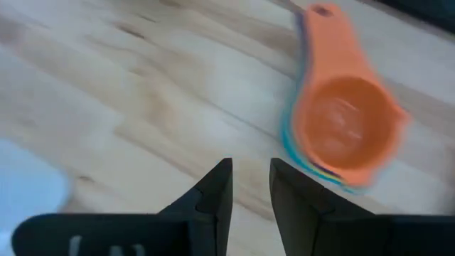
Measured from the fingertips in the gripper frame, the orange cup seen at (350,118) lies 7.6 cm to the right, 0.5 cm up and 6.1 cm forward.
